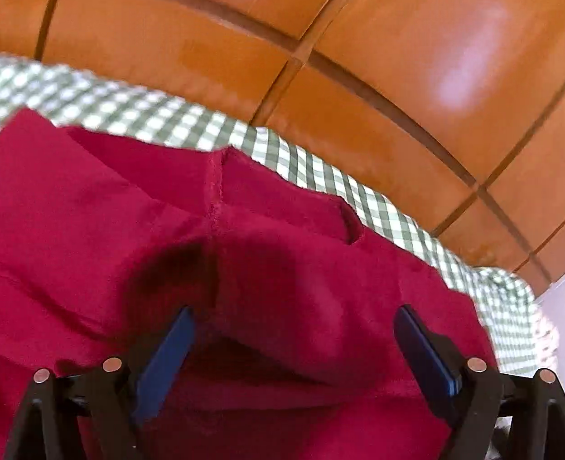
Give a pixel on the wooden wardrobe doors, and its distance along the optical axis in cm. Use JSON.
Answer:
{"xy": [340, 44], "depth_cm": 27.4}

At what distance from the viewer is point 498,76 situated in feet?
0.875

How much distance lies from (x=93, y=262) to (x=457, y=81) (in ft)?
1.441

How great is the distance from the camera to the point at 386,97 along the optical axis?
0.317 metres

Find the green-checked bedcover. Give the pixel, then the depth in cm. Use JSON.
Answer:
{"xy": [69, 107], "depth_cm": 19.5}

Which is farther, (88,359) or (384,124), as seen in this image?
(384,124)

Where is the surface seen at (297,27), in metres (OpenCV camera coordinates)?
(0.015, -0.237, 0.263)

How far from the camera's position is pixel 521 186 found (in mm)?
388

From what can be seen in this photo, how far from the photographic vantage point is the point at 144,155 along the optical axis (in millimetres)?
195

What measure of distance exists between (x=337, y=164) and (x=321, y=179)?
0.219 ft

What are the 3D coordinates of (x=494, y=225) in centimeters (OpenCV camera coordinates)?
(44.7, -1.1, 46.0)

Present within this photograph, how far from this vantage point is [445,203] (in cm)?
42.7

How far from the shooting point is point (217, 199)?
20.9cm

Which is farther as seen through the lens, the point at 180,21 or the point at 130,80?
the point at 130,80

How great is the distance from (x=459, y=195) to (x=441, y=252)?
0.387ft

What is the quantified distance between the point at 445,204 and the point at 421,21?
309 mm

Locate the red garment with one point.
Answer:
(214, 275)

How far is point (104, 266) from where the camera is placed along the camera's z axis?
122 millimetres

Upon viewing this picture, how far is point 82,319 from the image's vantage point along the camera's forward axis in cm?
10.2
